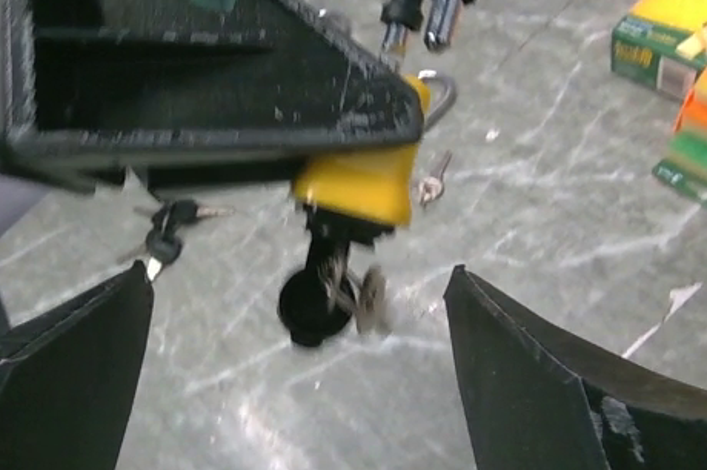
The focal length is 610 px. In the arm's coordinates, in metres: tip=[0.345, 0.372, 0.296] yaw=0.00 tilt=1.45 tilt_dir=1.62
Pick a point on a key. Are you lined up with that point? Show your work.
Key: pixel (432, 185)
Where the gripper would land if it went straight down: (335, 319)
Error right in the image ≈ -0.014 m (measured parallel to the ground, though from here the point appears right of the landing spot)
Error up in the image ≈ 0.205 m
Image right, in the arm's axes = (cos(yaw), sin(yaw)) = (cos(0.00), sin(0.00)) = (1.000, 0.000)
Image up, in the arm's axes = (-sin(yaw), cos(yaw)) = (0.000, 1.000)
Move = error right × image right + error up × image up = -0.014 × (1.000, 0.000) + 0.205 × (0.000, 1.000) = (-0.014, 0.205) m
Goal = tip + move = (0.345, 0.372) + (-0.014, 0.205) = (0.331, 0.577) m
Distance to move = √((-0.014)² + 0.205²) = 0.205 m
Lined up (within 0.02 m)? 0.205 ≥ 0.02, so no
